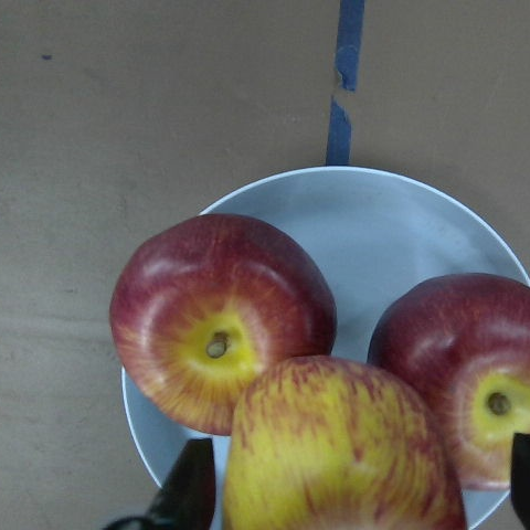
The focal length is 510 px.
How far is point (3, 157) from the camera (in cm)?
22.5
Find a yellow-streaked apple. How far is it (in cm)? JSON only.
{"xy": [342, 452], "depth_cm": 11.4}
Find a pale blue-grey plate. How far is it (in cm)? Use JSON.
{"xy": [388, 222], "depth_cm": 21.7}
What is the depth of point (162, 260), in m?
0.164
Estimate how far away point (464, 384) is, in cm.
16.4
